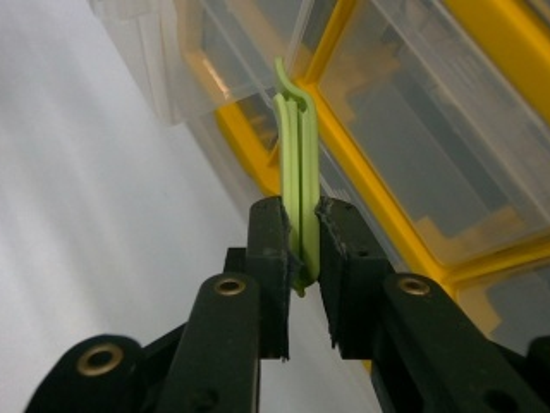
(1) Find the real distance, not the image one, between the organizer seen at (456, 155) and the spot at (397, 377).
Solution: 10.6 centimeters
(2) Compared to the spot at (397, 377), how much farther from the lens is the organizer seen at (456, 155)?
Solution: 8.0 centimeters
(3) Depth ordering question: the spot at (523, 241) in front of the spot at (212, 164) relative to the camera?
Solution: Yes
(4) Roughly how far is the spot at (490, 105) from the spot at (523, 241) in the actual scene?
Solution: 5.3 centimeters
